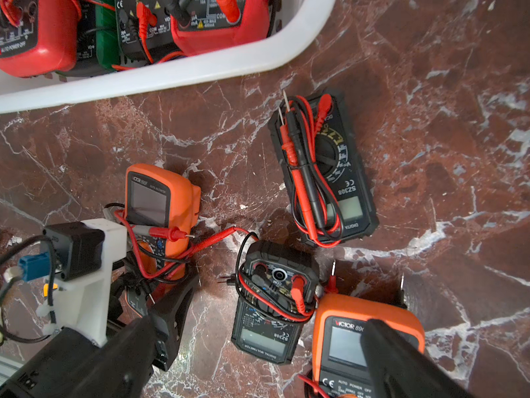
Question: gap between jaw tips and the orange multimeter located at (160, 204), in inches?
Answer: approx. 6.1 inches

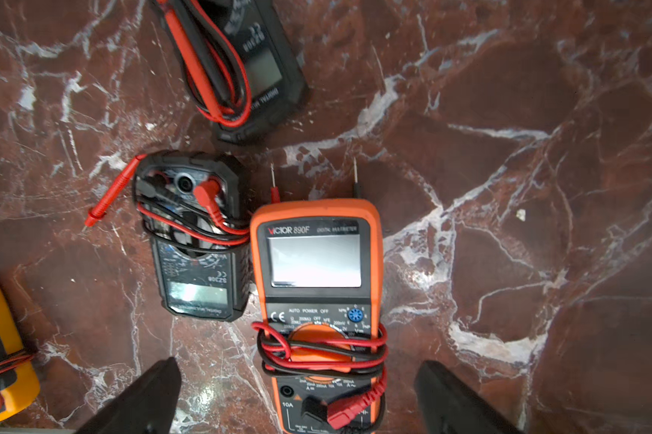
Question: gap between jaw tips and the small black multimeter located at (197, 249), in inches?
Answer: approx. 4.1 inches

